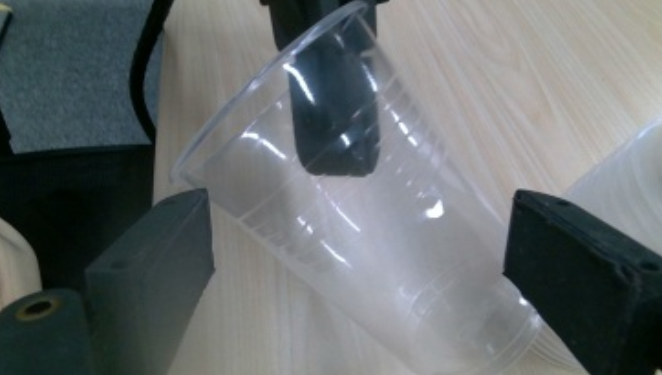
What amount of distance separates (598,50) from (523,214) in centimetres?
32.0

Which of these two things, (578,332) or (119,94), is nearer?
(578,332)

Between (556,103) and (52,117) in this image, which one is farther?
(52,117)

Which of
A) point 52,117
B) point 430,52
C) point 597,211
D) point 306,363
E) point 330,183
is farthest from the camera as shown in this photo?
point 52,117

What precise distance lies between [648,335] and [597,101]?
0.923 feet

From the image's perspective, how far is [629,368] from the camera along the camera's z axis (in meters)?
0.068

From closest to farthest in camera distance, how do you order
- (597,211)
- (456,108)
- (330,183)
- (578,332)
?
(578,332) → (330,183) → (597,211) → (456,108)

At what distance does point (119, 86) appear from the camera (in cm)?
113.6

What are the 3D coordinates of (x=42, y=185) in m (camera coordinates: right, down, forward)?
(-0.250, -0.002, 0.338)

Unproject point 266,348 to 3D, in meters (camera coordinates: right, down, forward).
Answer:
(-0.028, 0.068, 0.168)

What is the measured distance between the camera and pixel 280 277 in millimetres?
186

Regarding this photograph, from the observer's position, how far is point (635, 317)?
0.065 metres

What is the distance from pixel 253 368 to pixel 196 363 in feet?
0.076

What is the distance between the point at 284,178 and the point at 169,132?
0.147m

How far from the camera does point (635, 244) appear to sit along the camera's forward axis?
7.3cm

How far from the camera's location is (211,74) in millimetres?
255

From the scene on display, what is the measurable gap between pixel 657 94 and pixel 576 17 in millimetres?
98

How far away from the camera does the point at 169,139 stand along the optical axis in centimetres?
22.2

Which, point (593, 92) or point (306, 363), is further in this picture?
point (593, 92)

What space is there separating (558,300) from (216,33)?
26.8cm

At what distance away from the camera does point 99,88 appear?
3.683 feet

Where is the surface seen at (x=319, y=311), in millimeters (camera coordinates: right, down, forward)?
(-5, 56, 180)

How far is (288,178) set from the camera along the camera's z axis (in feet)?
0.343
